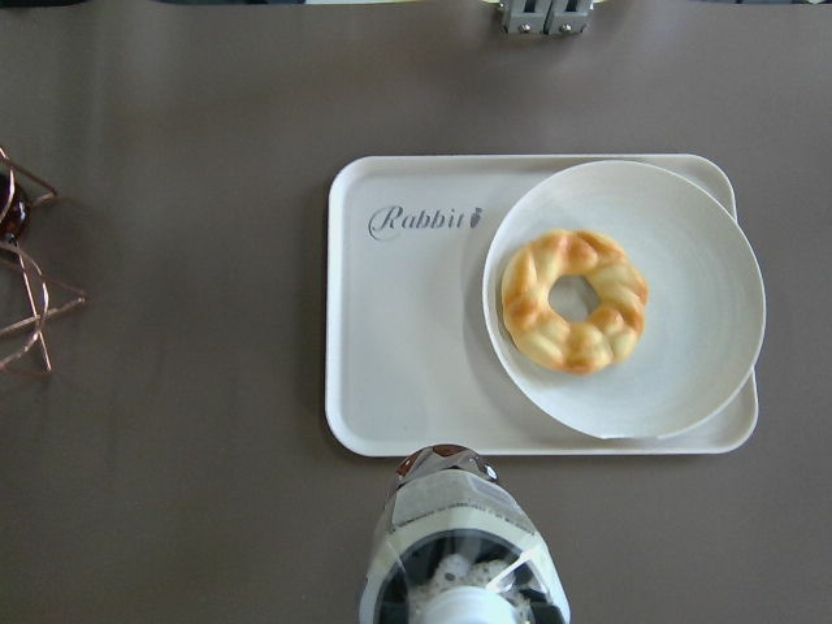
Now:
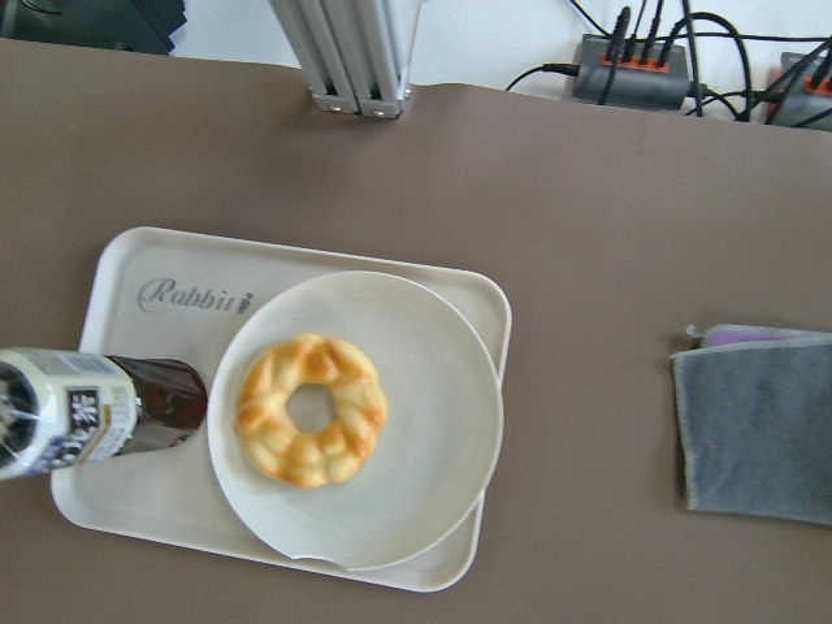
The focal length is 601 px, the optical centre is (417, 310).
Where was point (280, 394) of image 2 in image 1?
[545, 288]
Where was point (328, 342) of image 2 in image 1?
[579, 232]
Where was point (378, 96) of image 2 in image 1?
[572, 8]
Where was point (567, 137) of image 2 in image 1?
[737, 29]
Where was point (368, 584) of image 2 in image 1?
[657, 458]
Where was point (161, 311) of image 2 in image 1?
[395, 237]
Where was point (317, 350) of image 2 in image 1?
[573, 240]
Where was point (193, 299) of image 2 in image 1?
[423, 221]
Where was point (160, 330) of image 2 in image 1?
[397, 256]
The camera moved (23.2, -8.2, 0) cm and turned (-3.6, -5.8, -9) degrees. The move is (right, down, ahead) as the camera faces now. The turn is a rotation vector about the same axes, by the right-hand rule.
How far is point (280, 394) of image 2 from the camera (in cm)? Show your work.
Match in image 1: (545, 288)
Lens distortion: small
Without the rotation = (545, 288) rotated by (3.6, 5.8, 9) degrees = (615, 275)
Shift in x = 615 - 280 = 335 px
Pixels from centre = 615 - 417 = 198 px
Depth = (focal length * move right - pixels from centre * move ahead) / shift = (601 * 23.2 - 198 * 0) / 335 = (13943.2 - 0) / 335 = 13943.2 / 335 = 41.6 cm
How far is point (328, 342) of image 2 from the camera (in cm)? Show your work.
Match in image 1: (579, 232)
Lens distortion: small
Without the rotation = (579, 232) rotated by (3.6, 5.8, 9) degrees = (662, 222)
Shift in x = 662 - 328 = 334 px
Pixels from centre = 662 - 417 = 245 px
Depth = (focal length * move right - pixels from centre * move ahead) / shift = (601 * 23.2 - 245 * 0) / 334 = (13943.2 - 0) / 334 = 13943.2 / 334 = 41.7 cm
